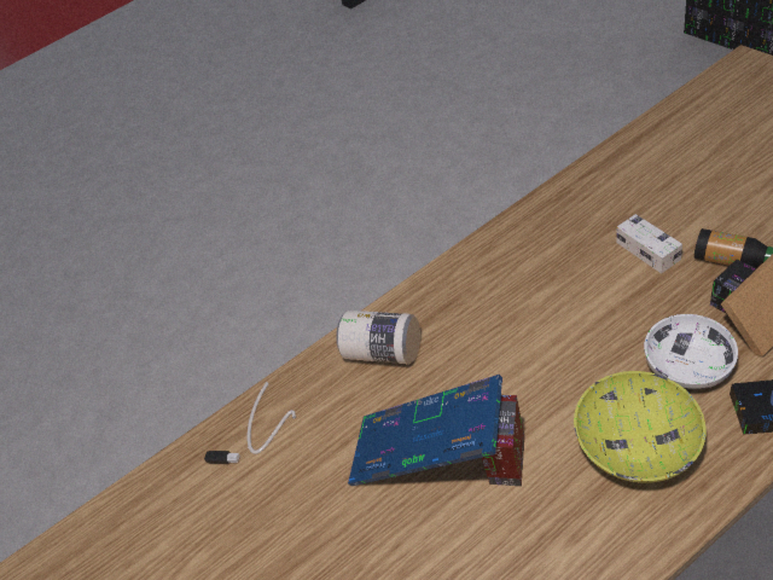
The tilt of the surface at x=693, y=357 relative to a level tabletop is 0°.
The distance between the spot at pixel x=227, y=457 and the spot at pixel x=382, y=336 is 28 centimeters.
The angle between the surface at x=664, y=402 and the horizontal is 43°.
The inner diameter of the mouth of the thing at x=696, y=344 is 11 centimeters.
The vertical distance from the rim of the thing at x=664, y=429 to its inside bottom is 4 centimeters.
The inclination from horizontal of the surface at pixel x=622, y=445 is 0°.
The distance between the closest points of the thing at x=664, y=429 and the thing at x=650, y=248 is 21 centimeters.
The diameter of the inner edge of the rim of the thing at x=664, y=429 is 14 centimeters.
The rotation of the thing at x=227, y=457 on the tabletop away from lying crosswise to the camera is 9°.
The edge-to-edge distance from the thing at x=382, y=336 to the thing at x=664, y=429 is 25 centimeters.
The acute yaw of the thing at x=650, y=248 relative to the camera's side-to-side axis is 58°.
